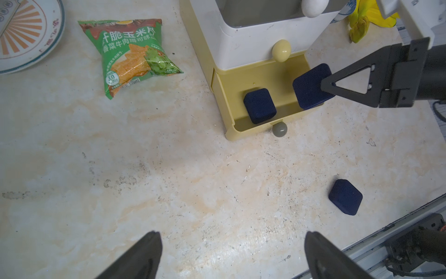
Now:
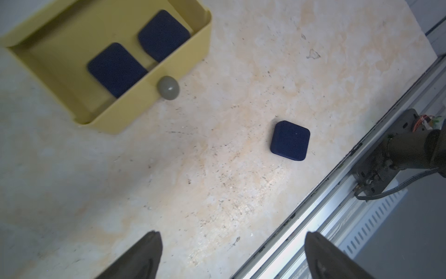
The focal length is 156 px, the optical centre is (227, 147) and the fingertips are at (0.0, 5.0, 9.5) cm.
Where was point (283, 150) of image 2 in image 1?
[342, 201]
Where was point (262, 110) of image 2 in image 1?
[329, 166]
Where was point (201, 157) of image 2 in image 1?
[281, 180]
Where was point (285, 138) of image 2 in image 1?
[345, 193]
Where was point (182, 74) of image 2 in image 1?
[287, 122]
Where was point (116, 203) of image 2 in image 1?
[218, 185]
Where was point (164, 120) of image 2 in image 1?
[265, 144]
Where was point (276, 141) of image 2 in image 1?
[338, 191]
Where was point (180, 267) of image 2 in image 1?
[242, 258]
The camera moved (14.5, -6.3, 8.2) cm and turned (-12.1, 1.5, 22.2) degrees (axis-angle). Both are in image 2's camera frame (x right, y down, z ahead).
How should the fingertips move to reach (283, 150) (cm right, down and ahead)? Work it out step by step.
Same point in image 1: (342, 201)
Lens distortion: small
With the camera's turn undone = (342, 201) rotated by (12.1, -1.5, -22.2) degrees = (339, 122)
Shift in x = 339 - 283 = 56 px
Pixels from centre = 339 - 227 = 112 px
Depth = (focal length * move right - pixels from centre * move ahead) / shift = (156 * 14.5 - 112 * 8.2) / 56 = (2262 - 918.4) / 56 = 1343.6 / 56 = 24.0 cm
Right of the camera = (x - centre x) * depth / focal length = (283 - 227) * 24.0 / 156 = 8.6 cm
Down from the camera = (y - centre y) * depth / focal length = (150 - 147) * 24.0 / 156 = 0.5 cm
Offset = (right, down, depth) - fingertips = (8.6, 0.5, 24.0) - (0.0, 5.0, 9.5) = (8.6, -4.5, 14.5) cm
Between the fingers? no
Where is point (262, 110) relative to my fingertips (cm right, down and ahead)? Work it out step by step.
Same point in image 1: (329, 166)
Lens distortion: small
With the camera's turn undone = (329, 166) rotated by (12.1, -1.5, -22.2) degrees = (319, 94)
Shift in x = 319 - 262 = 57 px
Pixels from centre = 319 - 227 = 92 px
Depth = (focal length * move right - pixels from centre * move ahead) / shift = (156 * 14.5 - 92 * 8.2) / 57 = (2262 - 754.4) / 57 = 1507.6 / 57 = 26.4 cm
Right of the camera: about 5.9 cm
Down from the camera: about -5.9 cm
Offset = (right, down, depth) - fingertips = (5.9, -5.9, 26.4) - (0.0, 5.0, 9.5) = (5.9, -10.9, 16.9) cm
Between the fingers? no
